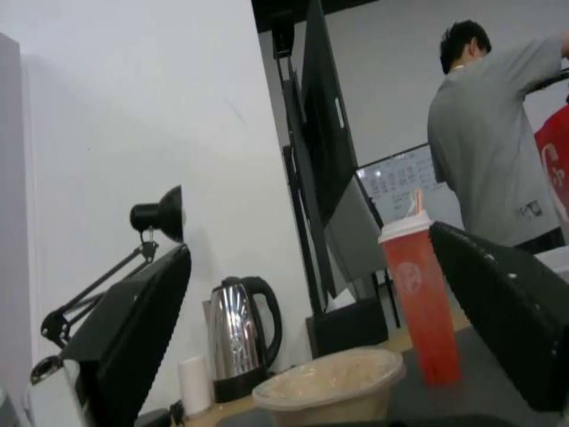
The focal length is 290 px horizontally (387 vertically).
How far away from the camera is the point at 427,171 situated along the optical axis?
9.631 ft

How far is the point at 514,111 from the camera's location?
121.1 cm

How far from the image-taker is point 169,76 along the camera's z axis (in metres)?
1.04

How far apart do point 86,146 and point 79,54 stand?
10.92 inches

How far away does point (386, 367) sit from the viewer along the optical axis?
34.3 centimetres

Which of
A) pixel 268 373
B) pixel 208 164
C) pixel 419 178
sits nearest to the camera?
pixel 268 373

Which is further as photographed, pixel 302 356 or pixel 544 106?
pixel 544 106

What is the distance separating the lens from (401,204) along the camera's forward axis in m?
2.85

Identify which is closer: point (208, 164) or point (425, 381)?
point (425, 381)

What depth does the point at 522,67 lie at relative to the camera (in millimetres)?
1195

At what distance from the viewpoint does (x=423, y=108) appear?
336.0cm

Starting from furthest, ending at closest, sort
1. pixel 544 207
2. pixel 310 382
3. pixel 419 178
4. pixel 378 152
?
pixel 378 152
pixel 419 178
pixel 544 207
pixel 310 382

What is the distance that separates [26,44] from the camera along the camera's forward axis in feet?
3.44

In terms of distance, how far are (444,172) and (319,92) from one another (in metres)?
0.78

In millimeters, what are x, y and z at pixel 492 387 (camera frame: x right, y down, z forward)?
(272, 166, 373)

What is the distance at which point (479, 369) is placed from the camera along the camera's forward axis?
434mm

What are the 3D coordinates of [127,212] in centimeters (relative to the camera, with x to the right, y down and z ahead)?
(-51.8, -1.3, 96.1)

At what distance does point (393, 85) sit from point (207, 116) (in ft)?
9.88

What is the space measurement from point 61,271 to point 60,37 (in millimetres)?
651

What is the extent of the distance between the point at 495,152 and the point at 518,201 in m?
0.17

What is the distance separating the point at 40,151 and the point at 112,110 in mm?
260

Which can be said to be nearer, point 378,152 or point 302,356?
point 302,356

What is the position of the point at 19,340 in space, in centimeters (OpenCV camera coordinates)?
(-78.3, 27.4, 85.4)
